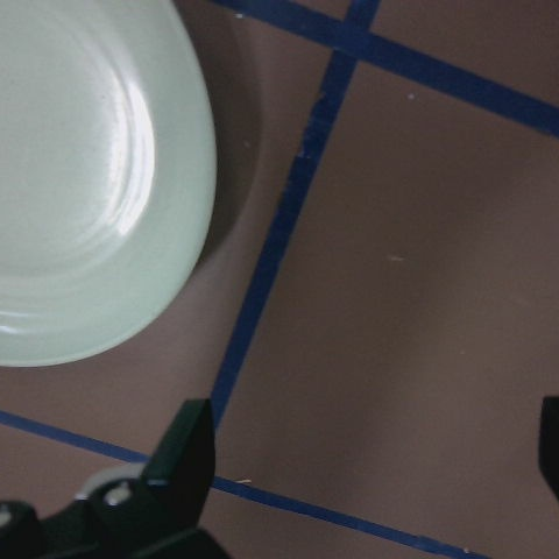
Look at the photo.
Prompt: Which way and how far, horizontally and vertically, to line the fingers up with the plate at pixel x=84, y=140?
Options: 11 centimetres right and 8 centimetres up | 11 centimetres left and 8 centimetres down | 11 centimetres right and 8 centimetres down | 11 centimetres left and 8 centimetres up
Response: 11 centimetres left and 8 centimetres up

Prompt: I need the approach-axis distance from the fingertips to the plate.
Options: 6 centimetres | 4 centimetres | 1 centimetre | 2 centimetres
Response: 6 centimetres

